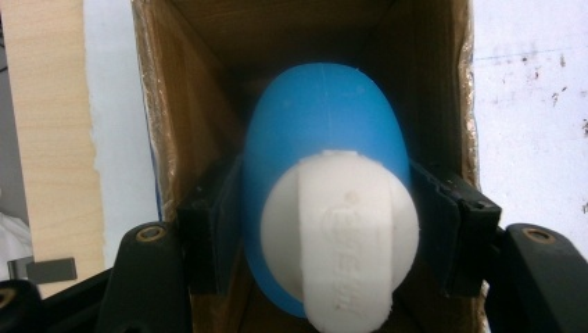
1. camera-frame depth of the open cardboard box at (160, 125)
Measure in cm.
about 9.5 centimetres
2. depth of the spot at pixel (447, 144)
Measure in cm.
about 8.8 centimetres
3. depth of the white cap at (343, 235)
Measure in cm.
about 5.8 centimetres
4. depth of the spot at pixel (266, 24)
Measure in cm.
about 13.9 centimetres
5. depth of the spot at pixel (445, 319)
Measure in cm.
about 9.8 centimetres
